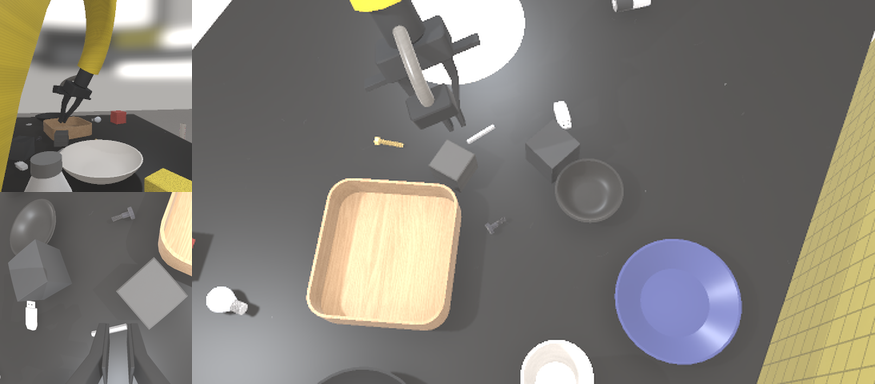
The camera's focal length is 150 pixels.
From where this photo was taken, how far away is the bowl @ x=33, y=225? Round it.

8in

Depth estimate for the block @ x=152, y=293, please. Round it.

4in

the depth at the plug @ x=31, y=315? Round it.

8in

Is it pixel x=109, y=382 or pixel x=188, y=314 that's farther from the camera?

pixel x=109, y=382

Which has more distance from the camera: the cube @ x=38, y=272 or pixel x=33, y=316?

pixel x=33, y=316

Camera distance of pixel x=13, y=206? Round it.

9in

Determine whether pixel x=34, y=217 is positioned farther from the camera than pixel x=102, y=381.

yes

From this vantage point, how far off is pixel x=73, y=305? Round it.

7in

